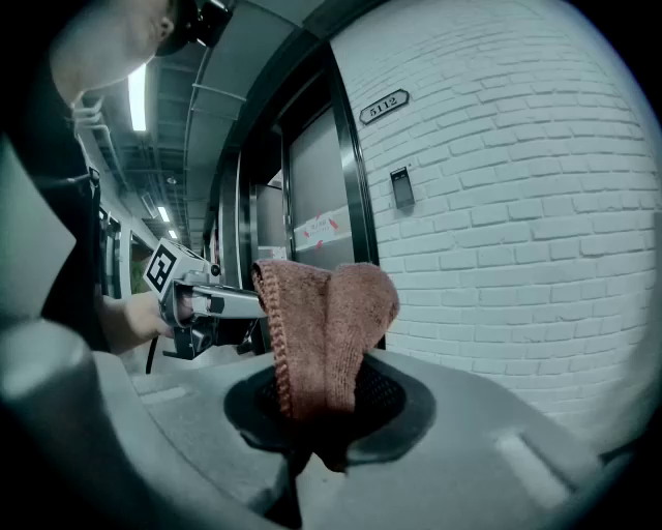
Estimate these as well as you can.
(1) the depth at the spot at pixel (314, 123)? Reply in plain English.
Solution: The spot at pixel (314, 123) sits about 1.15 metres away.
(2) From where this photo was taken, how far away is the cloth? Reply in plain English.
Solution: It's roughly 0.07 metres from the lens.
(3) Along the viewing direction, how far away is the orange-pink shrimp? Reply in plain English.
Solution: I can't spot any orange-pink shrimp.
